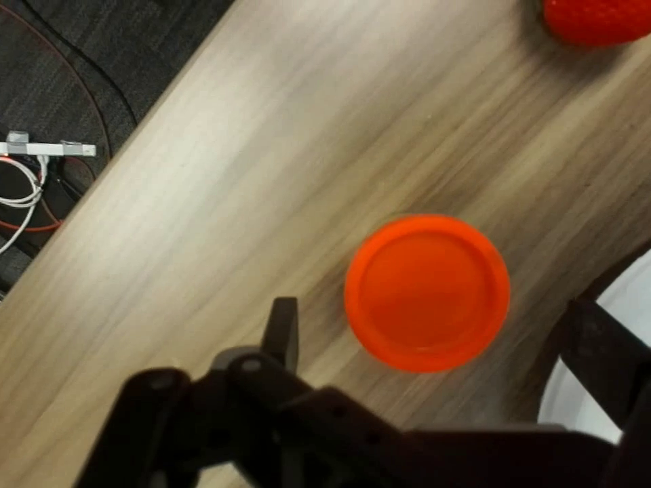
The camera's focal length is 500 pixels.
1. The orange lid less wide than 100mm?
yes
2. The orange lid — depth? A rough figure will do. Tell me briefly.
About 156mm from the camera.
